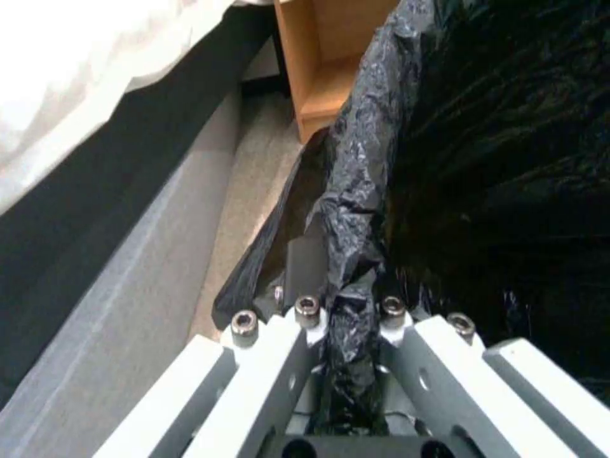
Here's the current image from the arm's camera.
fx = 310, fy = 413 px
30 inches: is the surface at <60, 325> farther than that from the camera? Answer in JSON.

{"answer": false}

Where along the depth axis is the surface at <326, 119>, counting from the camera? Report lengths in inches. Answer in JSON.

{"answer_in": 32}

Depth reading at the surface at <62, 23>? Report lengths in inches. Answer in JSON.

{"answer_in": 11}

